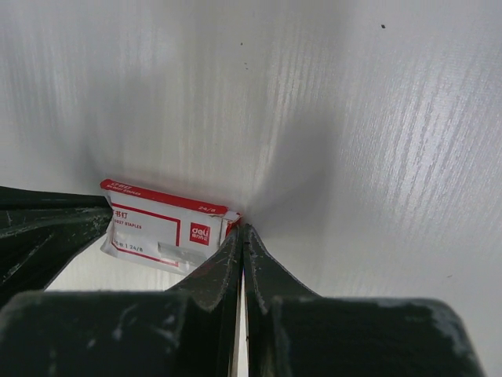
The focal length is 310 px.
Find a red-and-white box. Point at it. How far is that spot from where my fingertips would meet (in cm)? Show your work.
Where the fingertips would meet: at (243, 232), depth ≈ 14.9 cm
Red-and-white box: at (161, 231), depth ≈ 14.9 cm
Forward = object depth − fingertip depth = 14.9 − 14.9 = 0.0 cm
Right of the fingertips ≈ -4.0 cm
Down from the fingertips ≈ -0.1 cm
Distance = √(forward² + right² + down²) = √(0.0² + (-4.0)² + (-0.1)²) = 4.0 cm
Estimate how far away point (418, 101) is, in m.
0.110
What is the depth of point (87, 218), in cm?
14.2
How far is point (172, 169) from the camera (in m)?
0.148
